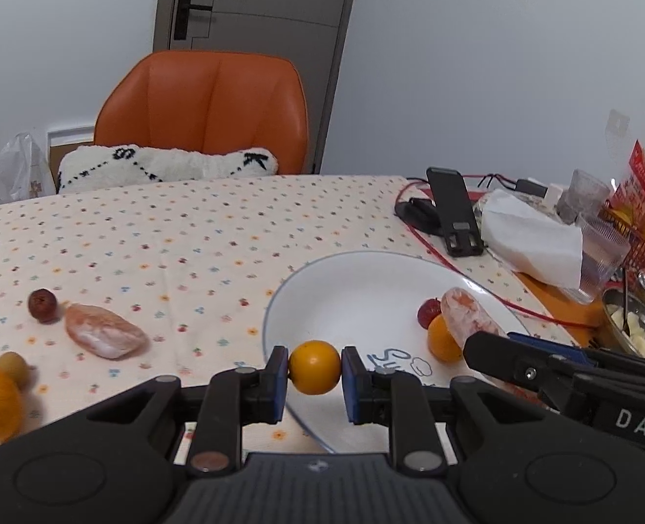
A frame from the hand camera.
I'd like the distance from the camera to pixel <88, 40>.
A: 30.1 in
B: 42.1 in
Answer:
B
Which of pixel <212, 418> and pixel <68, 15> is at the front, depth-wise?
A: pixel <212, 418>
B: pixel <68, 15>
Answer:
A
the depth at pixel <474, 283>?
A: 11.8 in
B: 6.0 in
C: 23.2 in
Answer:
A
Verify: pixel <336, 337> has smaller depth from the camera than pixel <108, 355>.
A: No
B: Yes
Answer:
A
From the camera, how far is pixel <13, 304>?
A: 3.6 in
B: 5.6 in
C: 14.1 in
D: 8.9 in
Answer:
D
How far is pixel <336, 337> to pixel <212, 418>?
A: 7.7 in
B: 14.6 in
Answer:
A
